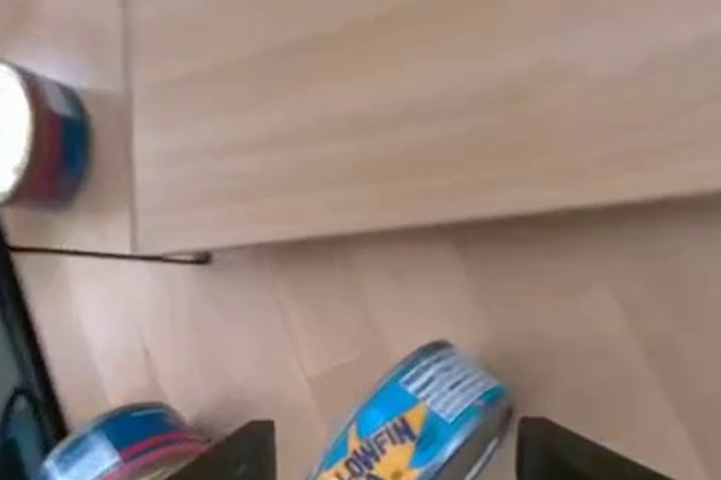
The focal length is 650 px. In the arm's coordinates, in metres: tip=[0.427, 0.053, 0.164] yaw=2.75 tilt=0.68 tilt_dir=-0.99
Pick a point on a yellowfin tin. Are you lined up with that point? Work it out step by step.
Yellowfin tin: at (402, 453)
Going straight down, the gripper lands at: (602, 389)
Gap right in the picture ≈ -0.043 m
Gap up in the picture ≈ -0.018 m
Picture right, in the arm's axes = (cos(yaw), sin(yaw)) = (cos(2.75), sin(2.75)) = (-0.924, 0.382)
Picture up, in the arm's axes = (-sin(yaw), cos(yaw)) = (-0.382, -0.924)
Move = gap right × picture right + gap up × picture up = -0.043 × (-0.924, 0.382) + (-0.018) × (-0.382, -0.924) = (0.047, 0.000) m
New position = tip + move = (0.427, 0.053) + (0.047, 0.000) = (0.474, 0.053) m
Distance to move = √(0.047² + 0.000²) = 0.047 m
Lined up (within 0.02 m)? 0.047 ≥ 0.02, so no
